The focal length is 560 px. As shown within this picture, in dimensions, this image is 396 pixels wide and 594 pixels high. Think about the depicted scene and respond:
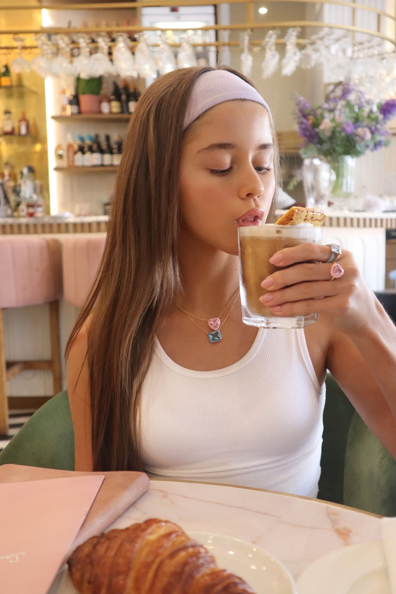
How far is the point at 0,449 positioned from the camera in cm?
288

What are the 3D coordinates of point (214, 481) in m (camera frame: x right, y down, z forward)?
(0.03, 0.33, 1.00)

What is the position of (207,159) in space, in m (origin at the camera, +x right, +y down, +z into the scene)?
(0.02, -0.24, 1.00)

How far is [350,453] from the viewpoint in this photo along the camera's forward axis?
3.82 feet

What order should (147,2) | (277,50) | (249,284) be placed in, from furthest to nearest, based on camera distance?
(277,50), (147,2), (249,284)

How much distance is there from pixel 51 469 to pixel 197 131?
2.08ft

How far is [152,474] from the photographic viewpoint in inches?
41.1

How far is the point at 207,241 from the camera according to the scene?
1026 millimetres

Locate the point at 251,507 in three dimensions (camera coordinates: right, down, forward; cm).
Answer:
(7, 26, 69)

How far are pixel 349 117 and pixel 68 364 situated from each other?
2.85m

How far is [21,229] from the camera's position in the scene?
11.6 feet

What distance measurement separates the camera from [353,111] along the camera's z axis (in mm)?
3479

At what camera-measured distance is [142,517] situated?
0.68 metres

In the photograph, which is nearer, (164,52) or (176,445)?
(176,445)

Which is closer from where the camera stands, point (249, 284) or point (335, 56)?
point (249, 284)

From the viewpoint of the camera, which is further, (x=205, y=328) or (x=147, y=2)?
(x=147, y=2)

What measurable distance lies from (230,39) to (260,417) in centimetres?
500

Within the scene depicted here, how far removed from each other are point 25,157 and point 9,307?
295 cm

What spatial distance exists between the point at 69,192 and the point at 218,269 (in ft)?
16.3

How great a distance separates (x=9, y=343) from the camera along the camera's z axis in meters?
3.61

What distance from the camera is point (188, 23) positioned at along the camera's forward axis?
5184 mm

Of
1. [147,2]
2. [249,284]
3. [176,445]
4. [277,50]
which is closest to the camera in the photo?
[249,284]

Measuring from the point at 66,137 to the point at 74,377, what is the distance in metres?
4.99
